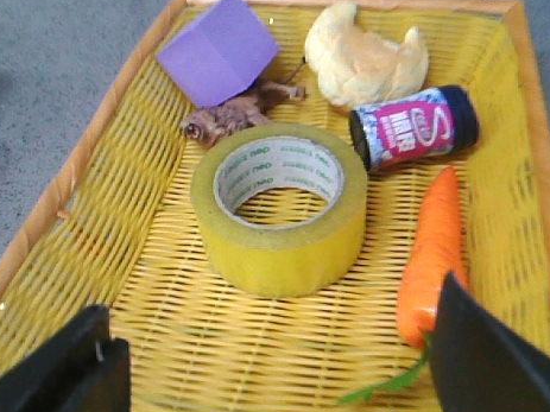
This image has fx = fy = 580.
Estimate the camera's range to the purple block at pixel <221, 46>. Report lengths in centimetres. 43.6 centimetres
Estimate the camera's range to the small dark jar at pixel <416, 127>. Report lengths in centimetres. 39.7 centimetres
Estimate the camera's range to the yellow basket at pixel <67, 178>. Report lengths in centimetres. 37.9 centimetres
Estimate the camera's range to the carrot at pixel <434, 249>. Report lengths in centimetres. 33.6 centimetres
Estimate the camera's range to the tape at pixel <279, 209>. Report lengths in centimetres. 41.8 centimetres
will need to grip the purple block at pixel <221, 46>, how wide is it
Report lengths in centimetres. 8.3 centimetres
